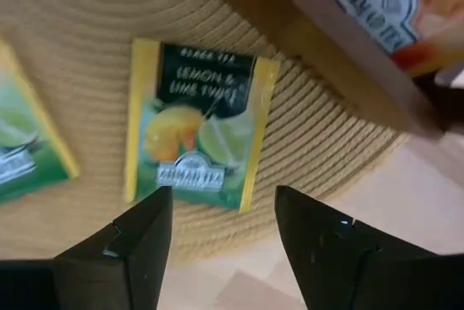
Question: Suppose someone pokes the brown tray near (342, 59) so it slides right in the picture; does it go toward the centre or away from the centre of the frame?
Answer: away from the centre

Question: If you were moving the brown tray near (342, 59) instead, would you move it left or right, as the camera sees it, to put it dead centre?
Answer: left

